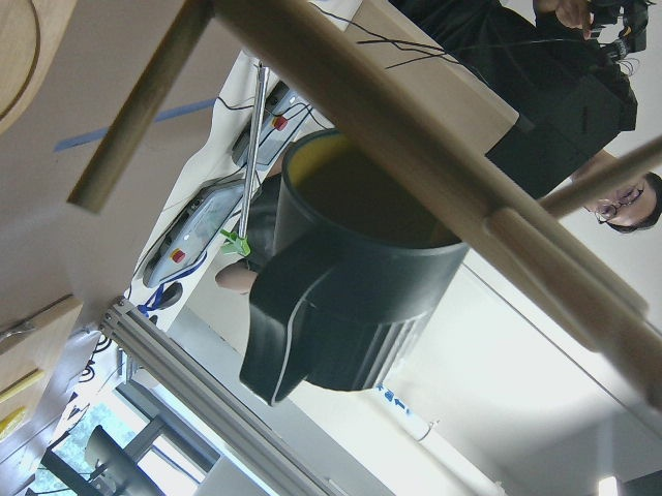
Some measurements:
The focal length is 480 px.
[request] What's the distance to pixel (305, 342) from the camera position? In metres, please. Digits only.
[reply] 0.200
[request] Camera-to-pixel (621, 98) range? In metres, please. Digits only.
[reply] 0.863
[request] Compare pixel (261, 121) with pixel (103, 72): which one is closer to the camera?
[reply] pixel (103, 72)
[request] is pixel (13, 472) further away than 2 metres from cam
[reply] no
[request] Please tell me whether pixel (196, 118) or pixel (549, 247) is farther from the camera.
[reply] pixel (196, 118)
